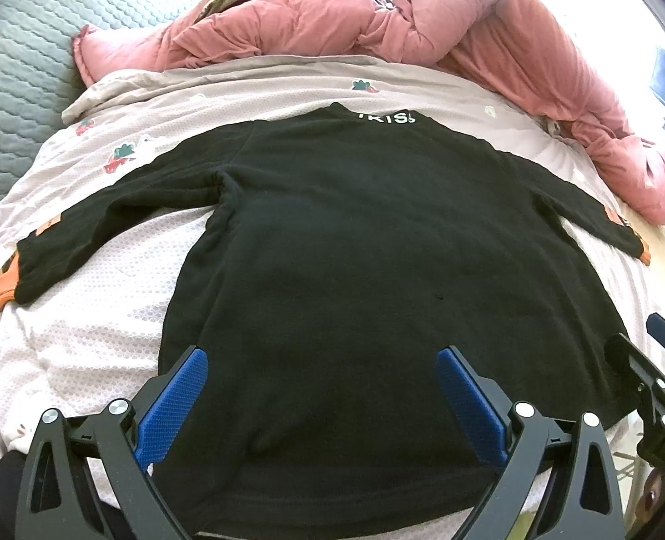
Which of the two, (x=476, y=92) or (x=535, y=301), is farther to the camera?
(x=476, y=92)

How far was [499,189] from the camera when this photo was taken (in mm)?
295

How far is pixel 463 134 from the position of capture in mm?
380

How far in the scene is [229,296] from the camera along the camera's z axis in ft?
0.54

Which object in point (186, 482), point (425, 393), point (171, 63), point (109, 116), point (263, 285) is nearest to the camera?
point (186, 482)

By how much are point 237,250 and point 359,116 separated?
0.958 ft

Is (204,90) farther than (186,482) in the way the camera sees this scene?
Yes

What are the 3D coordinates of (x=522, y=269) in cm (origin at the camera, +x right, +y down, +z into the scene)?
(17.6, -0.1, 21.6)

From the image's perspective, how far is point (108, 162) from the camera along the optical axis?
28.5 cm

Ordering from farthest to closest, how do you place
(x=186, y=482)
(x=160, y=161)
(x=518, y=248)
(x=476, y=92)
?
(x=476, y=92) → (x=160, y=161) → (x=518, y=248) → (x=186, y=482)

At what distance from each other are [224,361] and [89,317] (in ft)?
0.39

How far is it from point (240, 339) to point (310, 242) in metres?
0.09

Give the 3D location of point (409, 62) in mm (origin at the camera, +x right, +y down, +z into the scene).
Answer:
(180, -469, 488)

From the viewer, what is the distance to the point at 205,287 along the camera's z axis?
0.548 feet

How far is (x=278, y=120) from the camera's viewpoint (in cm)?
34.5

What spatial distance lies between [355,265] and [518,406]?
0.478 feet

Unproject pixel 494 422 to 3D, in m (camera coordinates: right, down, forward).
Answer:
(0.049, 0.045, 0.065)

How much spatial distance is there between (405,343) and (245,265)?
0.12m

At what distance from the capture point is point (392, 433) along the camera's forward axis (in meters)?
0.13

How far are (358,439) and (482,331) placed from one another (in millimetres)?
113

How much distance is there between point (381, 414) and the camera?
0.457ft

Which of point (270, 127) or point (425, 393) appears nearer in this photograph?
point (425, 393)

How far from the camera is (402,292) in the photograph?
189mm
